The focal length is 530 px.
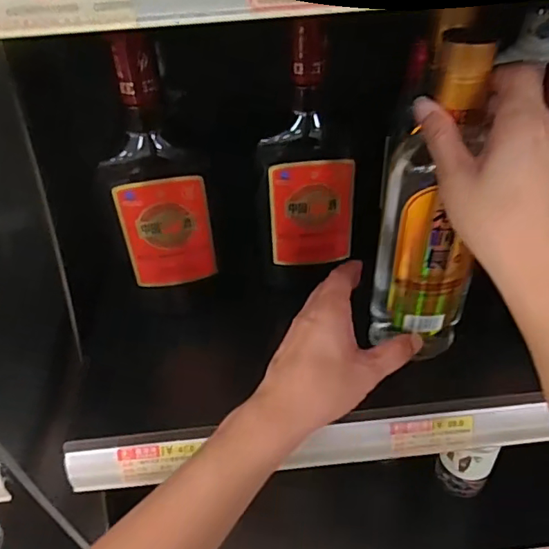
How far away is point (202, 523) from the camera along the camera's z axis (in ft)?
0.967

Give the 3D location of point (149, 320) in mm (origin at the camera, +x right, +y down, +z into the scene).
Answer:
(-126, 46, 539)

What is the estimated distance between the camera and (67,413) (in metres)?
0.431

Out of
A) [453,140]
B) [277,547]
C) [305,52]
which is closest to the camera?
[453,140]

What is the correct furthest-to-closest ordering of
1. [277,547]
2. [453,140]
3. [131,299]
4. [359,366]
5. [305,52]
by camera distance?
[277,547]
[131,299]
[305,52]
[359,366]
[453,140]

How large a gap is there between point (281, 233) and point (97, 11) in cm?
29.6

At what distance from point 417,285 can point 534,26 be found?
0.790 feet

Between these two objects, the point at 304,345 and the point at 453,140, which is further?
the point at 304,345

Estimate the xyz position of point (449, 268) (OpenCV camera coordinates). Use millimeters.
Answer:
(132, -4, 404)

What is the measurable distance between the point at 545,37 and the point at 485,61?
0.611ft

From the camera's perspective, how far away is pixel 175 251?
460 millimetres

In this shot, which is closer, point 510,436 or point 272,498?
point 510,436

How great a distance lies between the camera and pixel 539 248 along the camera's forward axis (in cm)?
27.5

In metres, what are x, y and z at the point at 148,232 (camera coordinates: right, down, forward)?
(-0.104, -0.035, 0.442)

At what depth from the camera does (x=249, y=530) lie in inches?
31.92

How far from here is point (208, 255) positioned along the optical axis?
471 mm

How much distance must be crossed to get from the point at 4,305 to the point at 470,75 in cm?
39.9

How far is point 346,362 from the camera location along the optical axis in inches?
13.64

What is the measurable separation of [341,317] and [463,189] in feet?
0.387

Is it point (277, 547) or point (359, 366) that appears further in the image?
point (277, 547)

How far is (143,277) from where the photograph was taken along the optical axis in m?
0.471

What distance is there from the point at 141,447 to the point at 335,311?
0.177 m

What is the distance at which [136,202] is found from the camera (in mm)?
427
